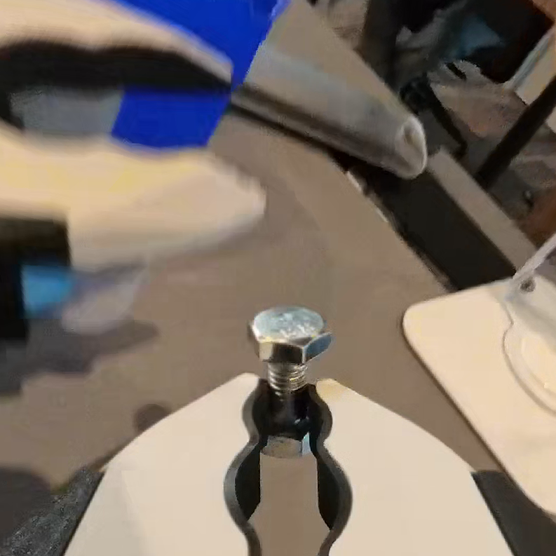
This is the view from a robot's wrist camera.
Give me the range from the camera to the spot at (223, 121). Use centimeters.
46

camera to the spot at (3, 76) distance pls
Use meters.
0.17

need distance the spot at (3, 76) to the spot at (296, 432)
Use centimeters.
12

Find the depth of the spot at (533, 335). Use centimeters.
43

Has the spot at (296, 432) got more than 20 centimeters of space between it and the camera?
No

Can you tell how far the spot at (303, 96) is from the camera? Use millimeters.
510

